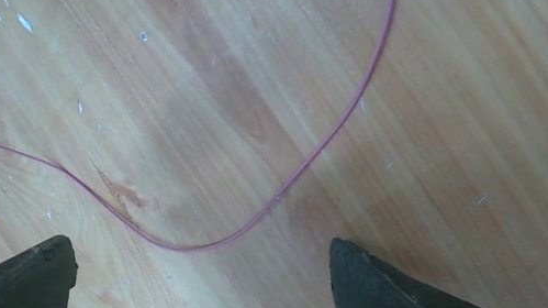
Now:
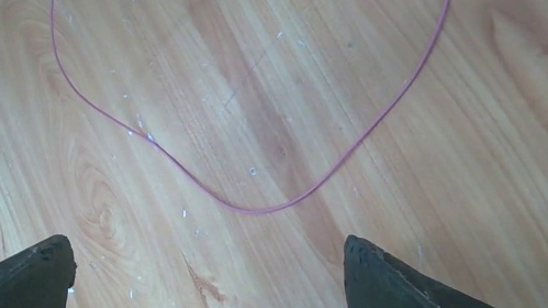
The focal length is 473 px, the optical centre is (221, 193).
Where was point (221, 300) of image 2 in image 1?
[142, 206]
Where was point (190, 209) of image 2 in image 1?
[85, 101]
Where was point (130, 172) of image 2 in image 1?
[10, 68]
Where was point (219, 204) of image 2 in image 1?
[114, 87]
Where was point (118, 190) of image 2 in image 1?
[4, 94]
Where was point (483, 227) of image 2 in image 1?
[441, 53]
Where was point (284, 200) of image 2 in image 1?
[187, 67]
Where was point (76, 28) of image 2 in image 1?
out of view
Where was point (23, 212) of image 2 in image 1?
out of view
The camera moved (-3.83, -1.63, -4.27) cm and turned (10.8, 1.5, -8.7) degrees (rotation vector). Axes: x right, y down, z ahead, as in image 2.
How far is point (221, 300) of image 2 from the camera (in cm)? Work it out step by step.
Match in image 1: (142, 206)
Lens distortion: small
Corrected for the turn = (142, 206) rotated by (-10.8, -1.5, 8.7) degrees = (119, 283)
Disparity in x = 119 - 221 = -102 px
Pixels from centre = 119 - 221 = -102 px
Depth = (focal length · move right - pixels from centre · move ahead) / disparity = (473 · (-3.83) - (-102) · (-4.27)) / (-102) = (-1811.59 - 435.54) / (-102) = -2247.13 / (-102) = 22.0 cm
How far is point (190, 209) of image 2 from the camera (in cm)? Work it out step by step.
Match in image 1: (85, 101)
Lens distortion: small
Corrected for the turn = (85, 101) rotated by (-10.8, -1.5, 8.7) degrees = (83, 171)
Disparity in x = 83 - 190 = -107 px
Pixels from centre = 83 - 221 = -138 px
Depth = (focal length · move right - pixels from centre · move ahead) / disparity = (473 · (-3.83) - (-138) · (-4.27)) / (-107) = (-1811.59 - 589.26) / (-107) = -2400.85 / (-107) = 22.4 cm
